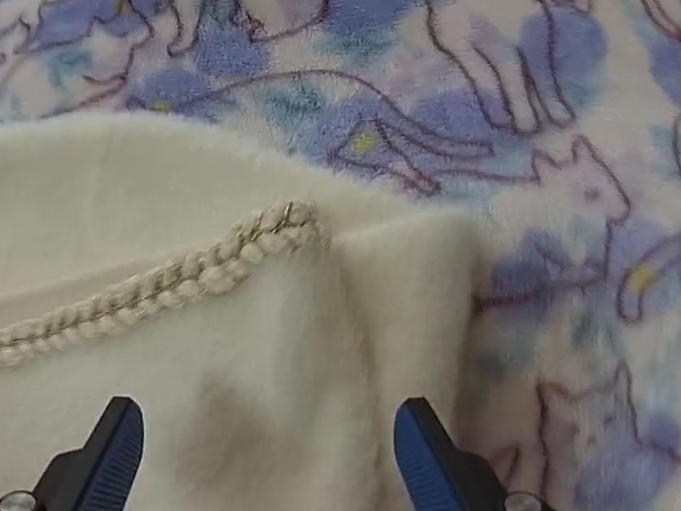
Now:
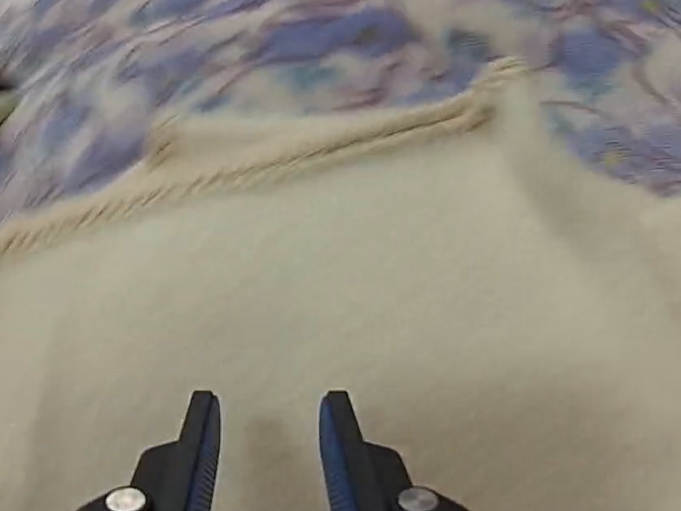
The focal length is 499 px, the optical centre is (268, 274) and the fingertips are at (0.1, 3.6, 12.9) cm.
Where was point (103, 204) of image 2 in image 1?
out of view
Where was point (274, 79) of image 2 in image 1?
[39, 70]
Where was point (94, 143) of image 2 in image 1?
out of view
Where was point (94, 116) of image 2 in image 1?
out of view
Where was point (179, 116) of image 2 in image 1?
out of view
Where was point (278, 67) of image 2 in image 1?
[44, 55]
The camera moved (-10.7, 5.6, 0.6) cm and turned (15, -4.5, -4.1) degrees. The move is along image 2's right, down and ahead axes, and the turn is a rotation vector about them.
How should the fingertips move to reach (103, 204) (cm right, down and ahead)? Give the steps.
Match in image 1: out of view, so can't triangulate
Depth: about 23.7 cm
Right of the camera: about -8.2 cm
Down from the camera: about -3.5 cm
Offset = (right, down, depth) - fingertips = (-8.2, -3.5, 23.7) - (0.1, 3.6, 12.9) = (-8.3, -7.1, 10.8) cm
Between the fingers? no
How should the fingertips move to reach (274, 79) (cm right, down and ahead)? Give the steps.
Match in image 1: (39, 70)
Lens distortion: too large to triangulate
Depth: about 26.9 cm
Right of the camera: about 0.3 cm
Down from the camera: about -11.1 cm
Offset = (right, down, depth) - fingertips = (0.3, -11.1, 26.9) - (0.1, 3.6, 12.9) = (0.2, -14.7, 14.0) cm
Between the fingers? no
